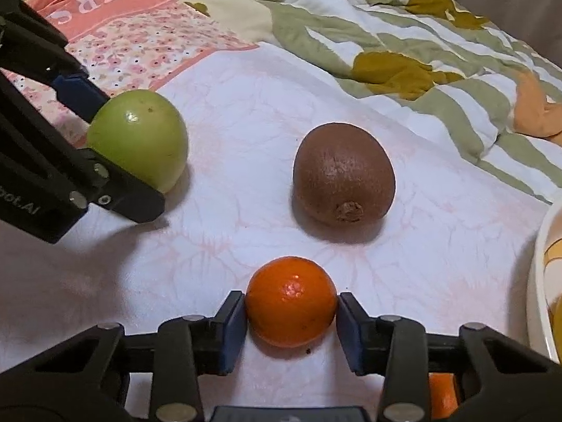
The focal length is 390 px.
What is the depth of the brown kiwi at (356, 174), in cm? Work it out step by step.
True size ~ 5.0 cm
Endpoints: (293, 174), (394, 174)
Apparent size = 394 - 293 = 101 px
Distance from the camera = focal length * true size / apparent size = 390 * 5.0 / 101 = 19.3 cm
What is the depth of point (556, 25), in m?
0.937
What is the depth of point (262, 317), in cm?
13.3
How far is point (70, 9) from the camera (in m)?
0.292
